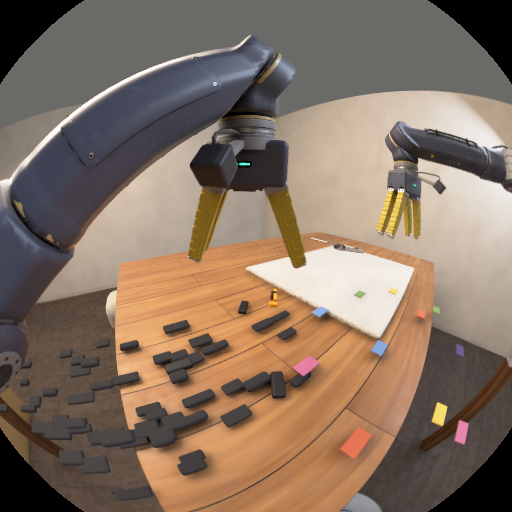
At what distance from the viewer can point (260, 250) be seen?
1144mm

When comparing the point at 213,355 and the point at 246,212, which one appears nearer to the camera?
the point at 213,355

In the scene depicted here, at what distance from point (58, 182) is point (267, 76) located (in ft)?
0.596

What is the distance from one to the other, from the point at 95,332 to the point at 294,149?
10.671 feet

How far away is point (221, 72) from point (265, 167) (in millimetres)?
102

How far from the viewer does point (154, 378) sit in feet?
0.893

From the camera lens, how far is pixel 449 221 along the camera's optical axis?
3.368 feet

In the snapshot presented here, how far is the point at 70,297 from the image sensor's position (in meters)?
1.511

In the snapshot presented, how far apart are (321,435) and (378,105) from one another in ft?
8.344

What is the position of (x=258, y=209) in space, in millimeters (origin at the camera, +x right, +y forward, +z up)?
(42, 3056, 781)

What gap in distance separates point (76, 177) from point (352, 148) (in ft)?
7.747

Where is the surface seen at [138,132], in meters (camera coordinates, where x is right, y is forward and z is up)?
(-0.069, 0.077, 0.073)

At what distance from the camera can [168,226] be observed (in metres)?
2.240

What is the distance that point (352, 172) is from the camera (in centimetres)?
178.6

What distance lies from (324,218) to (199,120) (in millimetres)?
2351

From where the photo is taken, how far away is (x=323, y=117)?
6.065 feet

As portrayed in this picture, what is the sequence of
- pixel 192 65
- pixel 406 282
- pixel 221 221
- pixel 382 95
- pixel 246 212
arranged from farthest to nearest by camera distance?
1. pixel 246 212
2. pixel 221 221
3. pixel 382 95
4. pixel 406 282
5. pixel 192 65

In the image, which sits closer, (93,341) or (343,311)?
(343,311)

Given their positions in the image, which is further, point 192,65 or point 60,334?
point 60,334

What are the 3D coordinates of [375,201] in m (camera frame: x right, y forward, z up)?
(1.282, 1.651, 0.585)

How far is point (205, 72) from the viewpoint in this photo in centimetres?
8.2

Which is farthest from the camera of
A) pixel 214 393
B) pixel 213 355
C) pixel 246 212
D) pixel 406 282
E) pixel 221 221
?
pixel 246 212

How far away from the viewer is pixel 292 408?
0.779ft
